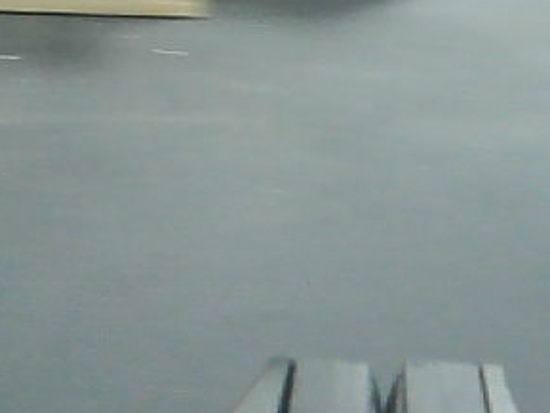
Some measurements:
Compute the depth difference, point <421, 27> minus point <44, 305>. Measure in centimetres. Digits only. 62.0
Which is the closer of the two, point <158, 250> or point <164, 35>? point <158, 250>
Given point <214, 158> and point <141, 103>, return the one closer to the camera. point <214, 158>
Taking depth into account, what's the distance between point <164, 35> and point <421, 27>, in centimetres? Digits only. 29.2
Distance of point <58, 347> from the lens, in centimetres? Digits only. 39.0
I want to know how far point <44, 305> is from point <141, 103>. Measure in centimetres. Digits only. 31.5
